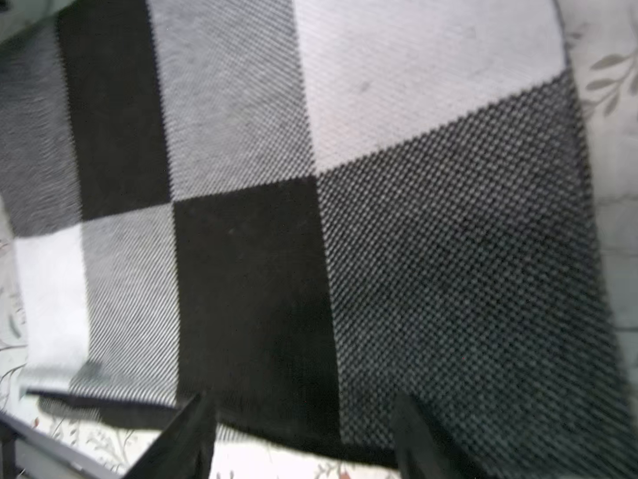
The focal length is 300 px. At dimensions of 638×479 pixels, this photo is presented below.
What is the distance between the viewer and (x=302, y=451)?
122 millimetres

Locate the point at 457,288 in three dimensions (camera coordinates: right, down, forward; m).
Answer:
(0.047, 0.016, 0.102)

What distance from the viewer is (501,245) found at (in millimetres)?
98

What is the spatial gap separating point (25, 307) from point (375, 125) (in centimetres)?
25.7

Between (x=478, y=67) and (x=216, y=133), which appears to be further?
(x=216, y=133)

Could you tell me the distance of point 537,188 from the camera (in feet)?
0.31

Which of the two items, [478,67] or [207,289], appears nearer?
[478,67]

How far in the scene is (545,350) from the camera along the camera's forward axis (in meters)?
0.09

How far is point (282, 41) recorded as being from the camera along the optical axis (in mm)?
119

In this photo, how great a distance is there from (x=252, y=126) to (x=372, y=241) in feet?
0.22

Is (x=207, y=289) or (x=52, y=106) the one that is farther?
(x=52, y=106)

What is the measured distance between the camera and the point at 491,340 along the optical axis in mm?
99

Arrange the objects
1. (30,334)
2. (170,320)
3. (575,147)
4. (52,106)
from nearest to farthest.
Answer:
(575,147), (170,320), (52,106), (30,334)

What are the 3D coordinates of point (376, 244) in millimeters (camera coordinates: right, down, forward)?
(21, 2, 111)

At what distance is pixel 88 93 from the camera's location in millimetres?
162

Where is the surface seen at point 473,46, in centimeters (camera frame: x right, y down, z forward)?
(5.1, -5.9, 9.9)

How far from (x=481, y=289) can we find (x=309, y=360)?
0.07 metres

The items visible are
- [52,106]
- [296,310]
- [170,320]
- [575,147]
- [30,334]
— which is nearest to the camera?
[575,147]

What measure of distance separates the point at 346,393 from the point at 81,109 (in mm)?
198

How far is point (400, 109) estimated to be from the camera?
0.11 meters

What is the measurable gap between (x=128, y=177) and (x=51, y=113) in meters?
0.07

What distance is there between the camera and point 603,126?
0.10m

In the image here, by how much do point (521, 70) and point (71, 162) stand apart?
22.2cm
